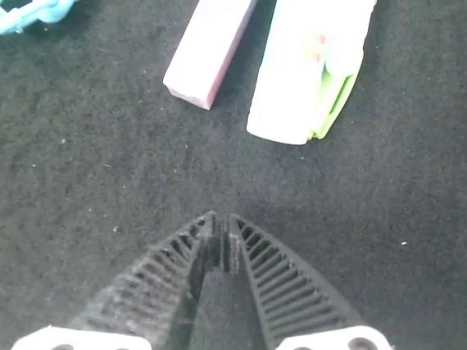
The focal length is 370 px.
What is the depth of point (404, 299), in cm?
13.9
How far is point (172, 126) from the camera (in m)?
0.147
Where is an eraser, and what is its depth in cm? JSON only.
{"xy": [217, 38], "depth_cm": 13.8}
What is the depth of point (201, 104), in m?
0.144
